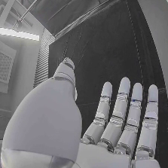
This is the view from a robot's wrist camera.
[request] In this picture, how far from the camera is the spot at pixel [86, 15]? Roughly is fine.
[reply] Roughly 110 cm from the viewpoint.
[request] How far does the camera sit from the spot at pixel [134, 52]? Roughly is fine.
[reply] Looks like 69 cm.
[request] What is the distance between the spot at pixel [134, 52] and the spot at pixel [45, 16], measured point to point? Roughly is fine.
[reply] Just about 111 cm.
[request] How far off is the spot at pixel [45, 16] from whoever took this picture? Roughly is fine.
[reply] Around 118 cm.
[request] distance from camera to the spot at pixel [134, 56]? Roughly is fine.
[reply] About 69 cm.
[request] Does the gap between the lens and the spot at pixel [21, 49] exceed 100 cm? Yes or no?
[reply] yes
